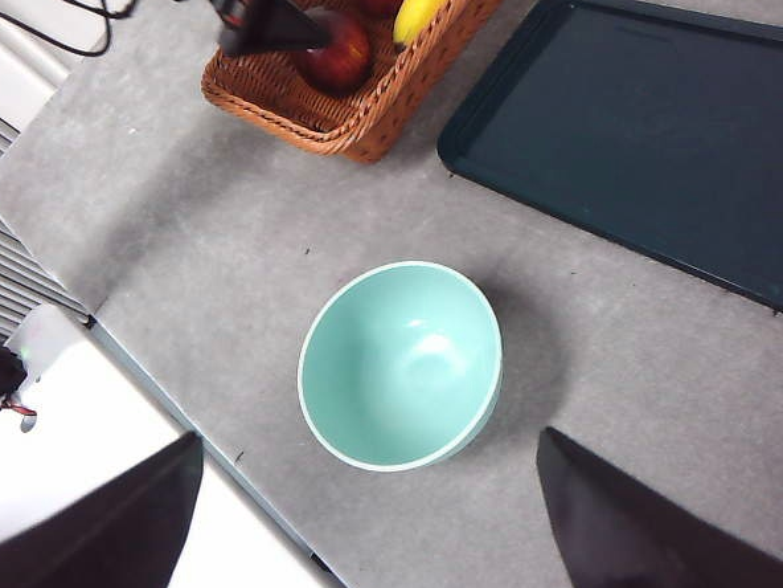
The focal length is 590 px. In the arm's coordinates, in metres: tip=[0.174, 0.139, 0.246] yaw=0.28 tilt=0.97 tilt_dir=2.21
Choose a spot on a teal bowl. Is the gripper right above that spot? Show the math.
Teal bowl: at (400, 364)
Where the gripper would land: (570, 566)
Offset right in the picture ≈ -0.086 m
Offset up in the picture ≈ 0.120 m
Picture right, in the arm's axes = (cos(yaw), sin(yaw)) = (cos(0.28), sin(0.28)) = (0.961, 0.276)
Picture up, in the arm's axes = (-sin(yaw), cos(yaw)) = (-0.276, 0.961)
Move = offset right * picture right + offset up * picture up = -0.086 * (0.961, 0.276) + 0.120 * (-0.276, 0.961) = (-0.116, 0.092) m
Goal = tip + move = (0.174, 0.139) + (-0.116, 0.092) = (0.058, 0.231) m
Distance to move = sqrt((-0.116)^2 + 0.092^2) = 0.148 m
Lined up (within 0.02 m)? 0.148 >= 0.02, so no
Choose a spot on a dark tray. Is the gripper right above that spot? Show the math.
Dark tray: at (638, 129)
Where the gripper would land: (570, 566)
Offset right in the picture ≈ 0.081 m
Offset up in the picture ≈ 0.246 m
Picture right, in the arm's axes = (cos(yaw), sin(yaw)) = (cos(0.28), sin(0.28)) = (0.961, 0.276)
Picture up, in the arm's axes = (-sin(yaw), cos(yaw)) = (-0.276, 0.961)
Move = offset right * picture right + offset up * picture up = 0.081 * (0.961, 0.276) + 0.246 * (-0.276, 0.961) = (0.010, 0.259) m
Goal = tip + move = (0.174, 0.139) + (0.010, 0.259) = (0.184, 0.398) m
Distance to move = sqrt(0.010^2 + 0.259^2) = 0.259 m
Lined up (within 0.02 m)? 0.259 >= 0.02, so no
